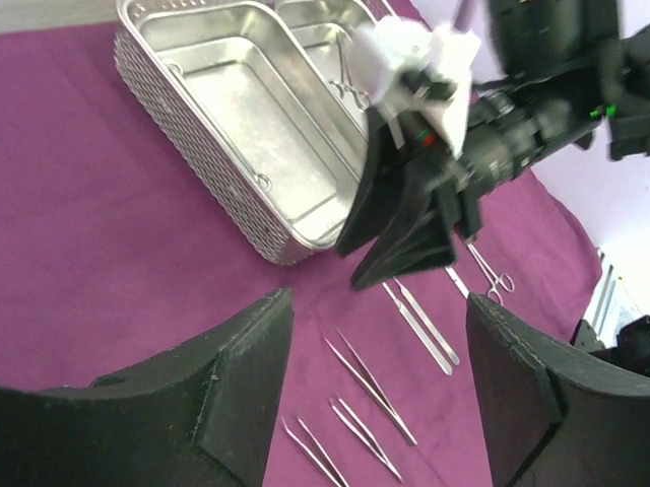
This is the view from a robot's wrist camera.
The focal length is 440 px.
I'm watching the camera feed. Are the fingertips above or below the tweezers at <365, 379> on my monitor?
Above.
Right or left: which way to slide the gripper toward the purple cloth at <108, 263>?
left
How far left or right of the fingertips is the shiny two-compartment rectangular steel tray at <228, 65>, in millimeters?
157 to the left
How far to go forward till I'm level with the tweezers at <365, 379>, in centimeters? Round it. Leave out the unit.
8
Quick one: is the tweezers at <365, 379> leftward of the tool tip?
Yes.
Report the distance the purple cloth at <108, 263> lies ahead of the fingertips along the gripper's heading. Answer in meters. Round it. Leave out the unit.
0.11
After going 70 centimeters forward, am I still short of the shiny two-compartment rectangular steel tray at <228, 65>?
No.
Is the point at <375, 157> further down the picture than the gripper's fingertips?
No.
